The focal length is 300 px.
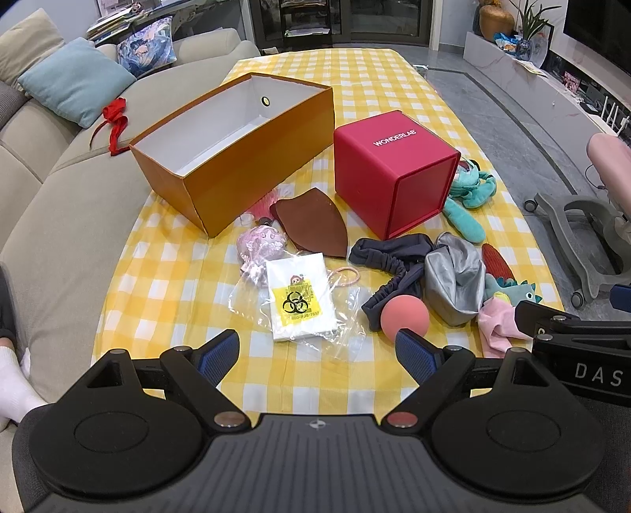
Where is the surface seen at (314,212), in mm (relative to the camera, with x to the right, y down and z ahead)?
(-1, -69, 400)

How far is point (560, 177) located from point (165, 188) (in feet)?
5.118

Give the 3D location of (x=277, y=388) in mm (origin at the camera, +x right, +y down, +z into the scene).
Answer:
(-39, 126, 276)

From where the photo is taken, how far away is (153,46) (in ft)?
2.942

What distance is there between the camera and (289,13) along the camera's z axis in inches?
66.20

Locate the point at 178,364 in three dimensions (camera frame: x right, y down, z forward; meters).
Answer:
(-0.043, 0.032, 0.081)

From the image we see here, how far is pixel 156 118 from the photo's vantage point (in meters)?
0.648

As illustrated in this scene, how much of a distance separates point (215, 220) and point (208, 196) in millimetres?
43

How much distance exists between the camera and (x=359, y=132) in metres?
0.328

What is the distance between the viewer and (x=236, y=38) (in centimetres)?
109.4

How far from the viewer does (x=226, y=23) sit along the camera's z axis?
1780mm

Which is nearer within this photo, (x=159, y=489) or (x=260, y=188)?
(x=159, y=489)

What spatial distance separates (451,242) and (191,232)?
14.14 inches

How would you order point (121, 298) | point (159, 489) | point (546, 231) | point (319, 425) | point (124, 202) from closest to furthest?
1. point (159, 489)
2. point (319, 425)
3. point (121, 298)
4. point (124, 202)
5. point (546, 231)

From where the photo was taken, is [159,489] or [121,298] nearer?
[159,489]

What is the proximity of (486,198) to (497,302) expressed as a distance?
186mm

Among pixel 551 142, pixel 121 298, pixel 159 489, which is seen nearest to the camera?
pixel 159 489

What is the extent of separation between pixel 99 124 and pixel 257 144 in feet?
2.563

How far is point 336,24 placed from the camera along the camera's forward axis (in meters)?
1.960

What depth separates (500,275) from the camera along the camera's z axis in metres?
0.314

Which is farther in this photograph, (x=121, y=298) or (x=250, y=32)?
(x=250, y=32)

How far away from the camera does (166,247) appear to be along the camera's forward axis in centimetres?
39.0

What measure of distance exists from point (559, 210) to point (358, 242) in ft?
3.078
